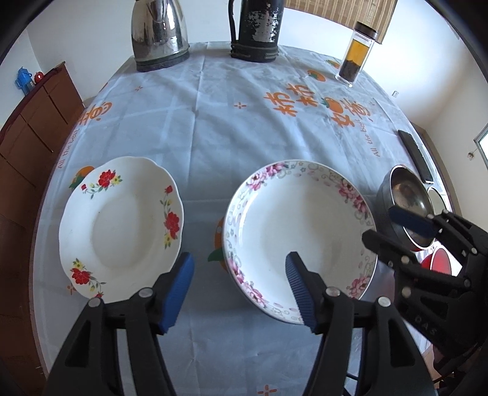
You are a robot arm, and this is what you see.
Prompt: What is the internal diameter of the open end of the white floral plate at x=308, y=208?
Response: 164 mm

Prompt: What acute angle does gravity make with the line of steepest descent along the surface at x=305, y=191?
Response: 64 deg

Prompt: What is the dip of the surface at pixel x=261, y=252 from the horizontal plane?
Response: 14 deg

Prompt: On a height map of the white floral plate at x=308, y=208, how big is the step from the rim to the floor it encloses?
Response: 33 mm

